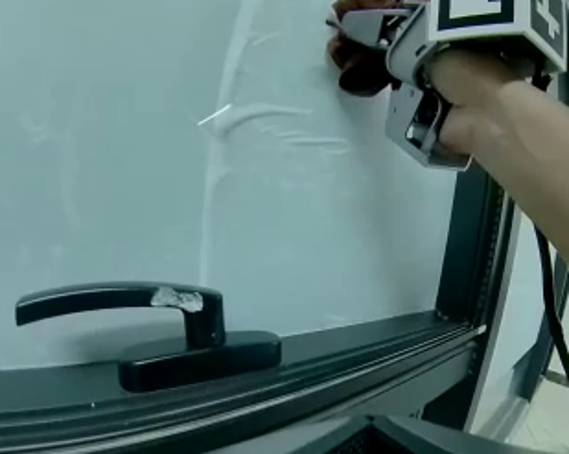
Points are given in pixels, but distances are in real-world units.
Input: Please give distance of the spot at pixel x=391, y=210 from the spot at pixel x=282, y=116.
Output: 0.176 m
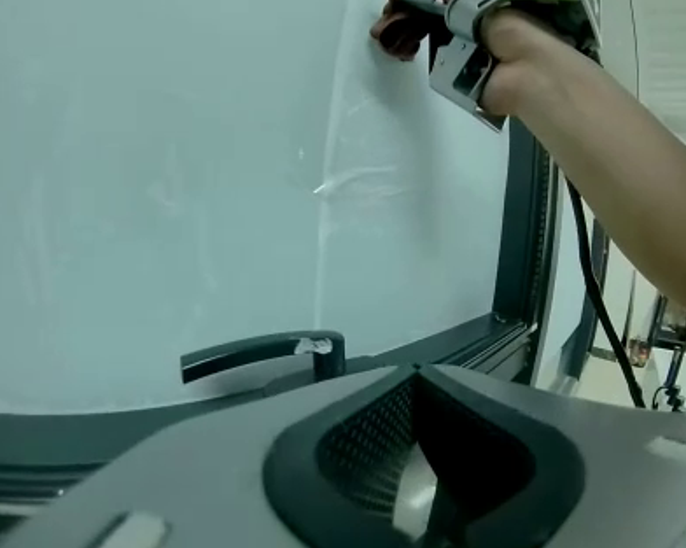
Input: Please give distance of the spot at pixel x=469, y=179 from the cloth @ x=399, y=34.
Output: 0.243 m
